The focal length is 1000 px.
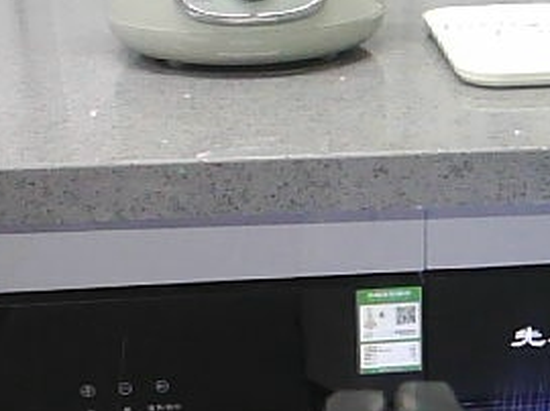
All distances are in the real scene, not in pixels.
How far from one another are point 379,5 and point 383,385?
0.344 m

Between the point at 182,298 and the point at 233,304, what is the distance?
3.4 cm

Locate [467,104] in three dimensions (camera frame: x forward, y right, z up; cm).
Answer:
(71.9, 13.9, 7.3)

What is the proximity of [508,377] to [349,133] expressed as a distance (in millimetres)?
208

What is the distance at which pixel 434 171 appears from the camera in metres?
0.632

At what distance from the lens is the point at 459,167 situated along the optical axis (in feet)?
2.069

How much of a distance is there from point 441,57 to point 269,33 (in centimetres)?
15.9

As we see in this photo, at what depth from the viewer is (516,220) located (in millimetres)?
653

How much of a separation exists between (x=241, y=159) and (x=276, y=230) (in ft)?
0.185

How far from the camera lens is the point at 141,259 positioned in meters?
0.665

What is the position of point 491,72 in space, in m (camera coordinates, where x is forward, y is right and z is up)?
(0.756, 0.165, 0.102)

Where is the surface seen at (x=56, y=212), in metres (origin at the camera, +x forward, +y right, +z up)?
(0.648, -0.135, -0.005)

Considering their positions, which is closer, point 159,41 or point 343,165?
point 343,165

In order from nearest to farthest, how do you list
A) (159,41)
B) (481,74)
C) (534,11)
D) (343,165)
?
1. (343,165)
2. (481,74)
3. (159,41)
4. (534,11)

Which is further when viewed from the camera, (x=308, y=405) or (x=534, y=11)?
(x=534, y=11)

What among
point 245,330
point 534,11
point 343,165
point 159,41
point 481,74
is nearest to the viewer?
point 343,165

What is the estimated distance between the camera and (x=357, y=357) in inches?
27.34

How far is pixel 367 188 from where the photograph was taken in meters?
0.636

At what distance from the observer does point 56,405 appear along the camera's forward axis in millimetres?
704

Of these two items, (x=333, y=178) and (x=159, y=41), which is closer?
(x=333, y=178)

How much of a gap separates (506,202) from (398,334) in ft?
0.399

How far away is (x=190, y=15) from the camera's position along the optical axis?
79.4cm

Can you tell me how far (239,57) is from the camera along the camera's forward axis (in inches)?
31.90
